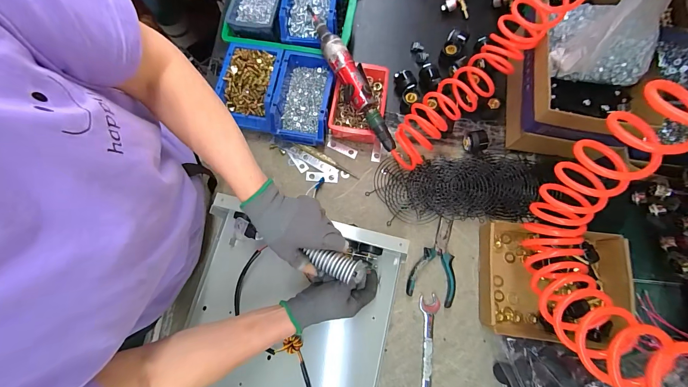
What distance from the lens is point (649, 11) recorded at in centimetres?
45.7

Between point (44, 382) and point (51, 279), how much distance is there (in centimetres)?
7.6

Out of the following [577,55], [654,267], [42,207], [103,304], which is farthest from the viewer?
[654,267]

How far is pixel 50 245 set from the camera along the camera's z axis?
199 mm

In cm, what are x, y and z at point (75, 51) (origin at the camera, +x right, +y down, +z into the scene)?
(-20.1, -10.6, 22.7)

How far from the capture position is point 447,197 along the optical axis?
56.2cm

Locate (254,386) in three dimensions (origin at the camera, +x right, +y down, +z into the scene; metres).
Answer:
(-0.143, 0.307, 0.485)

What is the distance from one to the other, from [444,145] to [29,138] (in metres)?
0.576

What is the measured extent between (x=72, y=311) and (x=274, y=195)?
0.727 feet

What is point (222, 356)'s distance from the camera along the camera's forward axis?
37.6 centimetres

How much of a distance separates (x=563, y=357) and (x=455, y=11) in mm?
678

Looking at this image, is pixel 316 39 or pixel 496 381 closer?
pixel 496 381

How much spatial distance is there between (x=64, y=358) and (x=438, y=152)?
0.581m

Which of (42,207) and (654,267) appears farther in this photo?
(654,267)

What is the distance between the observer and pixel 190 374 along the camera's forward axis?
35.6 cm

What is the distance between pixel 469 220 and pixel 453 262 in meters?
0.082

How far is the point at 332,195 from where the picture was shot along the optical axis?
0.582m

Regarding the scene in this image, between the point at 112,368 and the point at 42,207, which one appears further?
the point at 112,368

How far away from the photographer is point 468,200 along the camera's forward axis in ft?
1.828

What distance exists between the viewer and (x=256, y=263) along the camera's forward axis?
520 millimetres

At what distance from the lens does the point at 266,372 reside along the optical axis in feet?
1.615

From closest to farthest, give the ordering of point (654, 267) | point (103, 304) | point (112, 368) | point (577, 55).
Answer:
1. point (103, 304)
2. point (112, 368)
3. point (577, 55)
4. point (654, 267)

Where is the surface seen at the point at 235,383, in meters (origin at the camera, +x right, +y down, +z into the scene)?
(-0.174, 0.303, 0.486)
